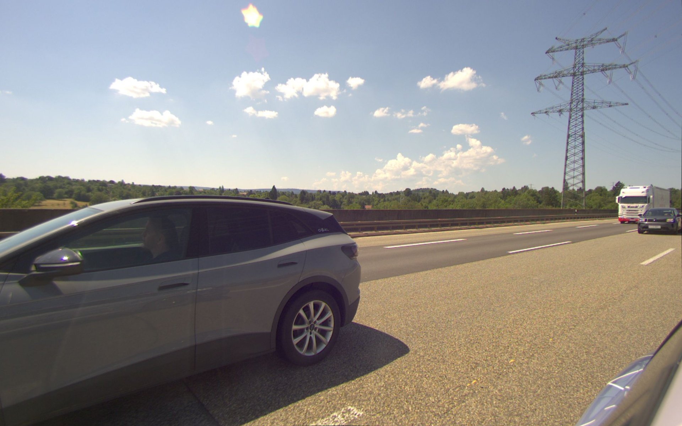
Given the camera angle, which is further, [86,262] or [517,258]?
[517,258]

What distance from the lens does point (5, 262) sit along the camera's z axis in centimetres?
276

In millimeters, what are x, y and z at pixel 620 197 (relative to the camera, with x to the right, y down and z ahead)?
(30059, -1193, 37294)

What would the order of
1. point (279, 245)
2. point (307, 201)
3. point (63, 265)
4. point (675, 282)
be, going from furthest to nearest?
point (675, 282), point (307, 201), point (279, 245), point (63, 265)

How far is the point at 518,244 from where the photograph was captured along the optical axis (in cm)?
1491

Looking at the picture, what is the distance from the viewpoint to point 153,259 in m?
4.02

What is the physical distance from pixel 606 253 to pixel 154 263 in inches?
536

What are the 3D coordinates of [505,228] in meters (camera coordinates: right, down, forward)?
(12.61, 1.38, 26.35)

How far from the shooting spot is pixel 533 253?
39.1ft

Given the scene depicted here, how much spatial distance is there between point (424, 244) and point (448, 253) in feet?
9.52

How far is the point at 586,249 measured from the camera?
12.8 m

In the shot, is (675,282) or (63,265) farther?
(675,282)

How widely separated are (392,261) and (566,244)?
9130 millimetres

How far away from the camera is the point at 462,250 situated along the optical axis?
1261 centimetres

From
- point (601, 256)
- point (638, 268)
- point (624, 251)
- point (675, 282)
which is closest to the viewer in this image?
point (675, 282)

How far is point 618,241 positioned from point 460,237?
6.63 meters

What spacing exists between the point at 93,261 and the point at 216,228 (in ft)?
3.59

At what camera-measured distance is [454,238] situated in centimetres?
1752

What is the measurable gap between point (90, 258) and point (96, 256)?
6 centimetres

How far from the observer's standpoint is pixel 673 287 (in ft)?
22.3

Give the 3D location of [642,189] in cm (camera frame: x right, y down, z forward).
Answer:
(3101, -187, 3576)

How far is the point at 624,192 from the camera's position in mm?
36812
